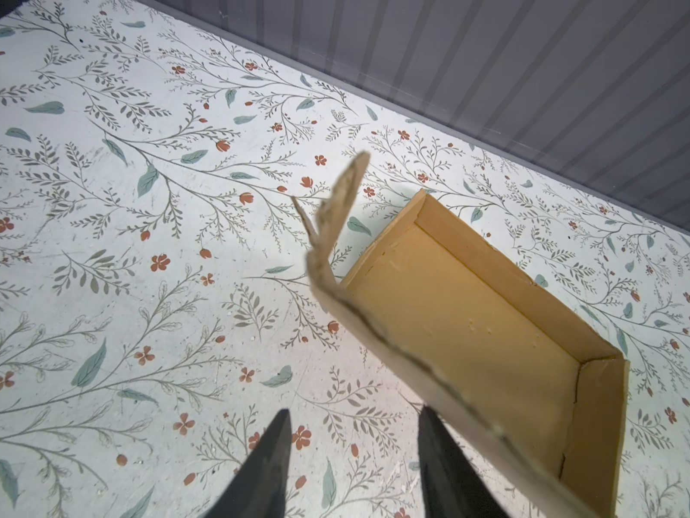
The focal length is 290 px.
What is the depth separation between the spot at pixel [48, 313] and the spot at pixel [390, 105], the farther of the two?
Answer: 21.6 centimetres
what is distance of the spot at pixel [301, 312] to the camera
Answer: 29.2 centimetres
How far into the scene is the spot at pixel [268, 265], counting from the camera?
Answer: 30.5 centimetres
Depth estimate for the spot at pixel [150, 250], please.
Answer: 28.3 centimetres
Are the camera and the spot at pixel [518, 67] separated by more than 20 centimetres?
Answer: yes
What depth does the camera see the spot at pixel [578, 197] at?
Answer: 48.2 centimetres
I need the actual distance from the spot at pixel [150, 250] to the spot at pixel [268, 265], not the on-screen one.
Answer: 11.0 centimetres
